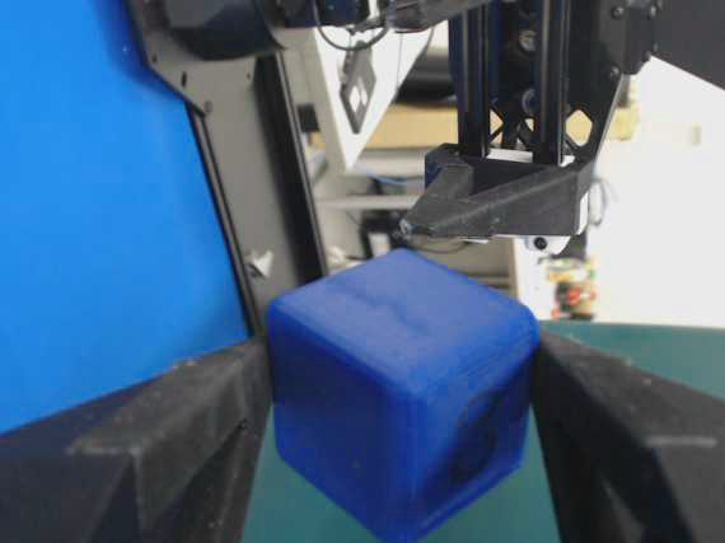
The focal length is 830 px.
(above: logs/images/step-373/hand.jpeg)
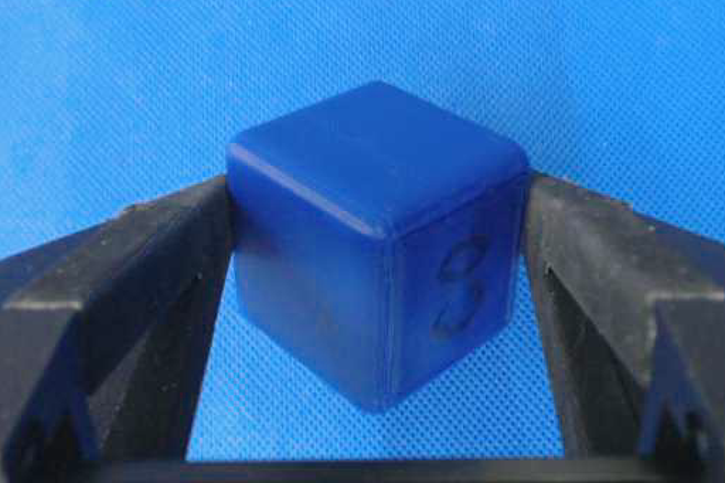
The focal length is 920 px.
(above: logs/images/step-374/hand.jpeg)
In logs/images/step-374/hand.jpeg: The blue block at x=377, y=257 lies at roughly 12.7 cm from the camera.
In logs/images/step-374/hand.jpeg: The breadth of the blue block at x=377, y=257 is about 4.7 cm.
